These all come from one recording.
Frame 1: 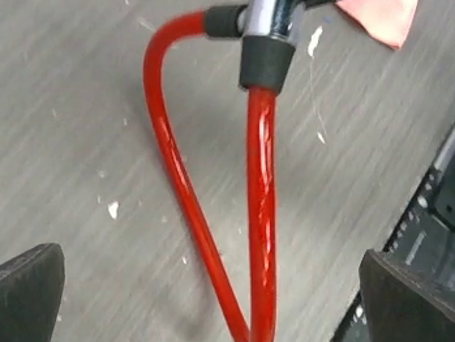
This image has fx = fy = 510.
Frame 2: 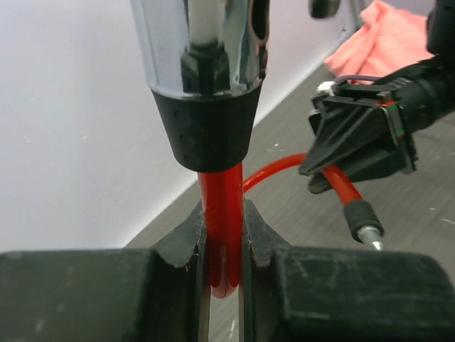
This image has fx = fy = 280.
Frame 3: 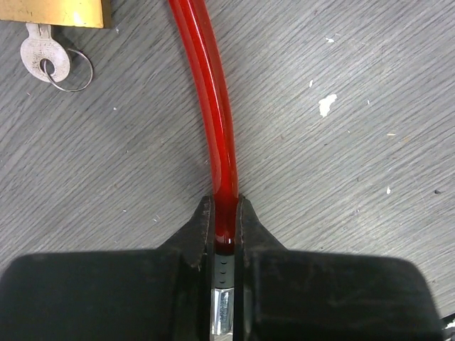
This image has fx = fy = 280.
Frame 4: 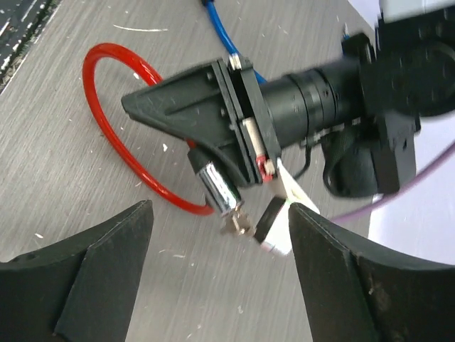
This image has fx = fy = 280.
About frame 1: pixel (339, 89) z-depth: 45.9 cm
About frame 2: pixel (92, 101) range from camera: 51.5 cm
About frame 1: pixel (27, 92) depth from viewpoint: 37.0 cm
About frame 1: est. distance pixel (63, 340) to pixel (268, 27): 24.1 cm
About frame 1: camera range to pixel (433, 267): 44.0 cm
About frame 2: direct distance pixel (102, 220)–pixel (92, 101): 25.5 cm
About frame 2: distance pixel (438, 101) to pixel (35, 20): 55.6 cm
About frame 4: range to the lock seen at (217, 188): 21.7 cm
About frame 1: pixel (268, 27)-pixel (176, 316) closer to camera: Pixel (268, 27)
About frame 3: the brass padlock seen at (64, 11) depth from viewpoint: 9.4 cm
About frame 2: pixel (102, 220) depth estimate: 60.7 cm
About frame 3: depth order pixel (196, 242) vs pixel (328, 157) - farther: Pixel (328, 157)
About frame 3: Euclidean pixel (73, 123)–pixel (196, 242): 8.8 cm
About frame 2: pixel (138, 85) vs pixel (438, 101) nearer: Pixel (438, 101)
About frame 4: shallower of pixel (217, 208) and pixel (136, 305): Pixel (217, 208)
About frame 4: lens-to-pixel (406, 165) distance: 22.5 cm
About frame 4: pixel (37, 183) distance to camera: 31.1 cm
